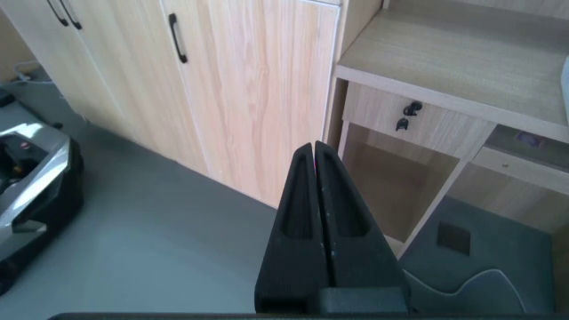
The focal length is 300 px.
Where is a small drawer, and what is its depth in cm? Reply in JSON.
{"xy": [443, 130], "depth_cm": 60.2}
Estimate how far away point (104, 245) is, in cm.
102.3
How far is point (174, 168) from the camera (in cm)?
120.8
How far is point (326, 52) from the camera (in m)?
0.585
